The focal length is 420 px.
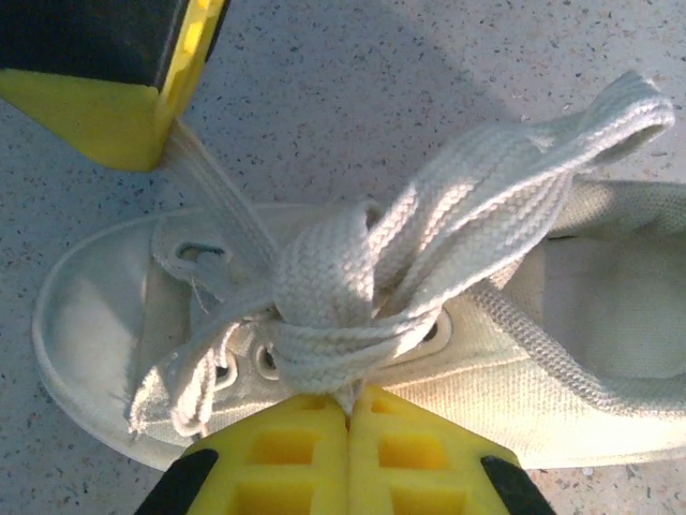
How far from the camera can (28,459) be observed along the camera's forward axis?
0.17 m

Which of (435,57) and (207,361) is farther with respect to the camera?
(435,57)

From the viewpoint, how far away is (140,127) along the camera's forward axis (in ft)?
0.30

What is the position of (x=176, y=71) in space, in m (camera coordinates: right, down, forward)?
(-0.036, -0.040, 0.090)

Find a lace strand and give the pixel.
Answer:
(233, 206)

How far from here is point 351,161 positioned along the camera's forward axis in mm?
198

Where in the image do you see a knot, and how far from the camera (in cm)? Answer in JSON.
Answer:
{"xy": [322, 310], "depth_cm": 7.3}

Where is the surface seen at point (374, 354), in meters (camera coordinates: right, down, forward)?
(0.006, 0.017, 0.073)

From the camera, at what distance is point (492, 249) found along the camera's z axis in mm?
76

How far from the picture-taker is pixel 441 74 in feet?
0.69

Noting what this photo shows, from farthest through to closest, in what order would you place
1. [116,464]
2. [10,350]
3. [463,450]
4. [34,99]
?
[10,350] → [116,464] → [34,99] → [463,450]

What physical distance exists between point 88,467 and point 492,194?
0.605 ft

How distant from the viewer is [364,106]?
20.8 centimetres

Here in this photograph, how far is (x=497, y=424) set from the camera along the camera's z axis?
90mm

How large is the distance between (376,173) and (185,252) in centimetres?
10.1

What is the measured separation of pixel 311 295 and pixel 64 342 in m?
0.10

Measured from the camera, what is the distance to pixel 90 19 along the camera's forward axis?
0.252 feet

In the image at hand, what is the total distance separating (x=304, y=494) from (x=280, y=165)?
16.6cm

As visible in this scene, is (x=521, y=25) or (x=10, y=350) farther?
(x=521, y=25)
